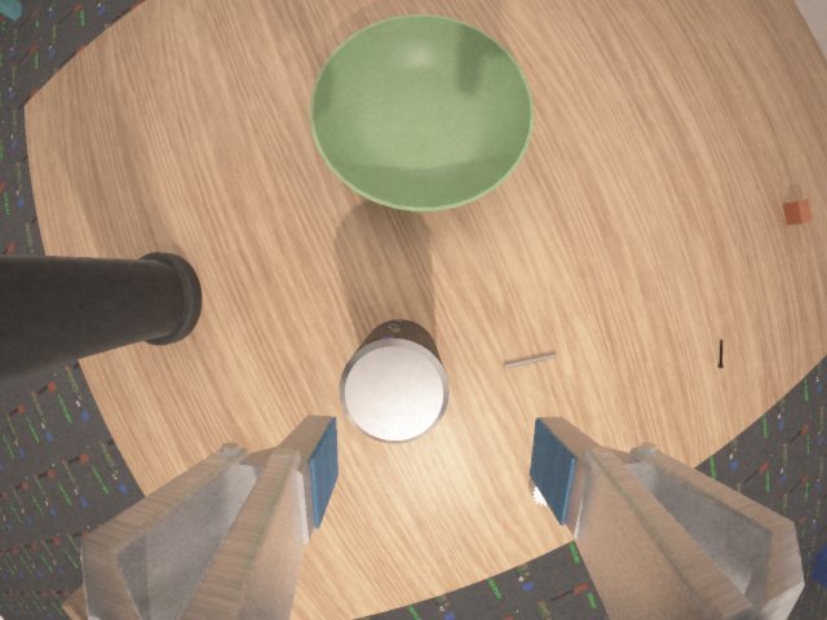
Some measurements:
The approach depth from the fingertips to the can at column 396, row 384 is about 0.10 m.
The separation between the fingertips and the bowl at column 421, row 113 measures 0.30 m.
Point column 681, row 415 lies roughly 0.37 m from the fingertips.
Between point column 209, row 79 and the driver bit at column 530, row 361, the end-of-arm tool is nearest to the driver bit at column 530, row 361.
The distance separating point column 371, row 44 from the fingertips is 0.33 m.
